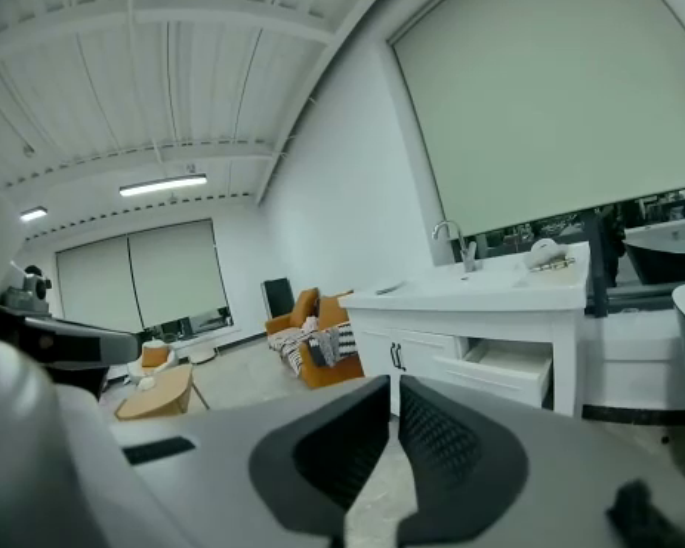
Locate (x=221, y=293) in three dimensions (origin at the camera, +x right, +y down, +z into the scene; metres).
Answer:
(-2.504, 0.410, 4.509)

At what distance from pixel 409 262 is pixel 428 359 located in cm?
74.6

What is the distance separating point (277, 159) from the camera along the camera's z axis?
125.40 inches

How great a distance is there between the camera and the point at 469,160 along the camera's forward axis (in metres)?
1.02

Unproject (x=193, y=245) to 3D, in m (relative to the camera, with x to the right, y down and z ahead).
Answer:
(-3.107, -0.563, 4.379)

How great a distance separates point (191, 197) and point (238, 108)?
2728 millimetres

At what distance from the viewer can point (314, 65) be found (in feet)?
5.25

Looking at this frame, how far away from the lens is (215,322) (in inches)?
173.61

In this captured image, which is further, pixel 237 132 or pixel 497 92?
pixel 237 132

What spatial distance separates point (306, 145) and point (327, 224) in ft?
3.29

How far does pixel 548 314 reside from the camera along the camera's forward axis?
36.3 centimetres

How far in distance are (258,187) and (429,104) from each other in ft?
13.15

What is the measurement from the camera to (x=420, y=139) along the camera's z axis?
126.3 cm

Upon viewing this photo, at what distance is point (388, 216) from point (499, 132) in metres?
0.85

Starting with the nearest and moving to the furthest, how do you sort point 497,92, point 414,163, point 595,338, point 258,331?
point 595,338 → point 497,92 → point 414,163 → point 258,331

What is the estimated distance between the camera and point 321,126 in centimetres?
202.4

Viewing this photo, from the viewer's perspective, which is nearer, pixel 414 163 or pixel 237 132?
pixel 414 163

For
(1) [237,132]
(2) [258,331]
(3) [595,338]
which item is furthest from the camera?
(2) [258,331]

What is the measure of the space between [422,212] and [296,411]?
1290mm

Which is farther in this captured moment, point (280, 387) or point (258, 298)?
point (258, 298)

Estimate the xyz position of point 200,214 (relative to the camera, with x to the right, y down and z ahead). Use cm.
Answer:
(-297.6, -119.1, 436.0)

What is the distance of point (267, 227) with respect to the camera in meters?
4.80

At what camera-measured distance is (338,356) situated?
143.4cm
